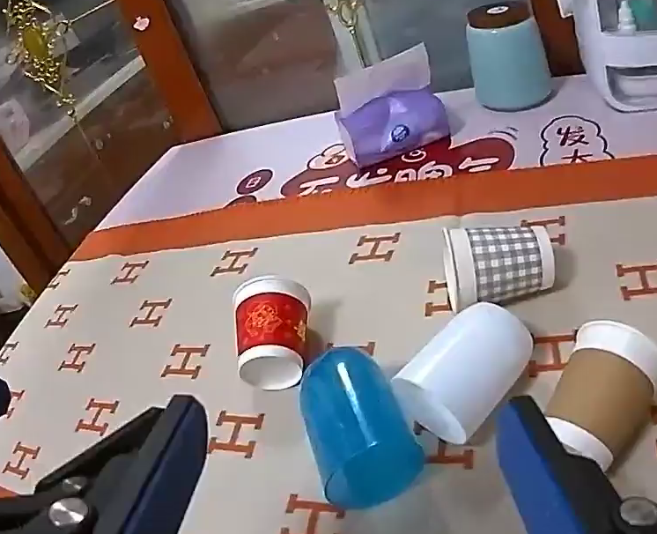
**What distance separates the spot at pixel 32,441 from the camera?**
20.0 inches

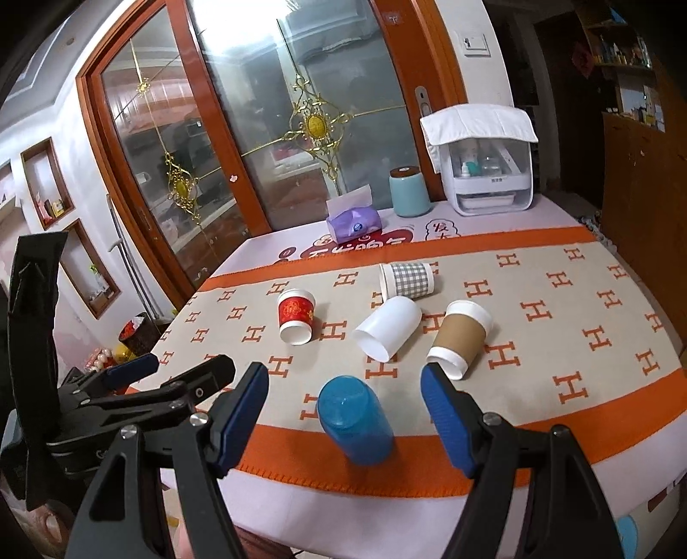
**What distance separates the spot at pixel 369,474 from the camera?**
9.8 inches

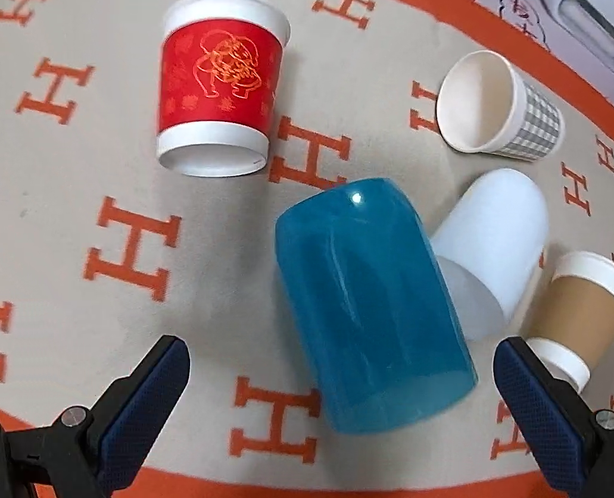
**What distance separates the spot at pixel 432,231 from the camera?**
8.9 inches

